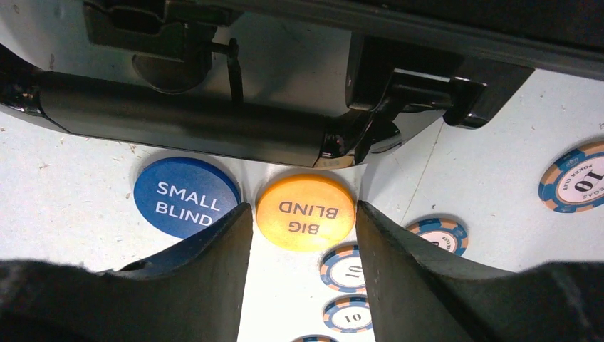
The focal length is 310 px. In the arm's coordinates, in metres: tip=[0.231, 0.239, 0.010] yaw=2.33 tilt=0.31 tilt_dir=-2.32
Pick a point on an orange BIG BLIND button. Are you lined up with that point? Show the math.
Orange BIG BLIND button: at (305, 211)
Going straight down, the gripper lands at: (303, 207)
Error right in the image ≈ 0.001 m
Error up in the image ≈ 0.001 m
Image right, in the arm's axes = (cos(yaw), sin(yaw)) = (cos(2.33), sin(2.33)) = (-0.688, 0.725)
Image up, in the arm's axes = (-sin(yaw), cos(yaw)) = (-0.725, -0.688)
Move = error right × image right + error up × image up = 0.001 × (-0.688, 0.725) + 0.001 × (-0.725, -0.688) = (-0.001, 0.000) m
Target = tip + move = (0.231, 0.239) + (-0.001, 0.000) = (0.230, 0.239) m
Length of the move = √((-0.001)² + 0.000²) = 0.001 m
Lined up (within 0.02 m)? 0.001 < 0.02, so yes
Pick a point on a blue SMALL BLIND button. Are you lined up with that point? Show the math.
Blue SMALL BLIND button: at (185, 192)
Going straight down, the gripper lands at: (303, 207)
Error right in the image ≈ -0.054 m
Error up in the image ≈ 0.011 m
Image right, in the arm's axes = (cos(yaw), sin(yaw)) = (cos(2.33), sin(2.33)) = (-0.688, 0.725)
Image up, in the arm's axes = (-sin(yaw), cos(yaw)) = (-0.725, -0.688)
Move = error right × image right + error up × image up = -0.054 × (-0.688, 0.725) + 0.011 × (-0.725, -0.688) = (0.029, -0.047) m
Target = tip + move = (0.231, 0.239) + (0.029, -0.047) = (0.260, 0.192) m
Length of the move = √(0.029² + (-0.047)²) = 0.055 m
Lined up (within 0.02 m)? 0.055 ≥ 0.02, so no
